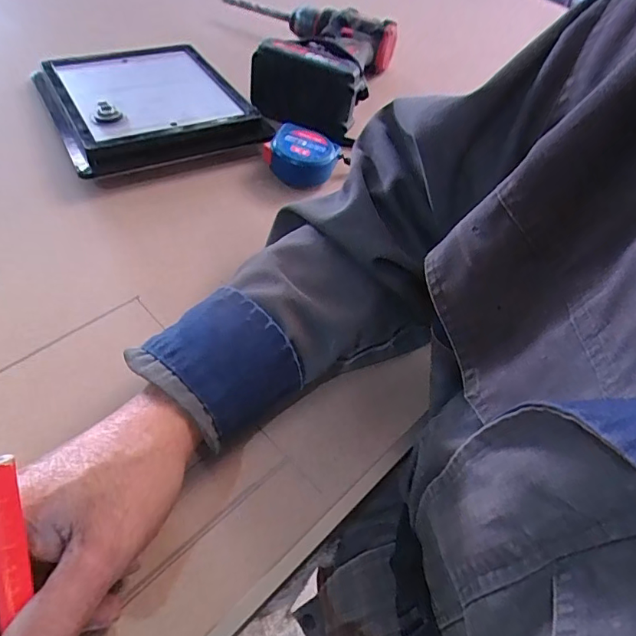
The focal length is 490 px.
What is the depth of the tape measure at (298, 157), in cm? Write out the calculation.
Endpoints: (271, 139), (329, 178)
Actual size ≈ 6.9 cm
Apparent size = √((329 - 271)² + (178 - 139)²) = 70 px
Distance from the camera = focal length × actual size / apparent size = 490 × 6.9 / 70 = 48.3 cm
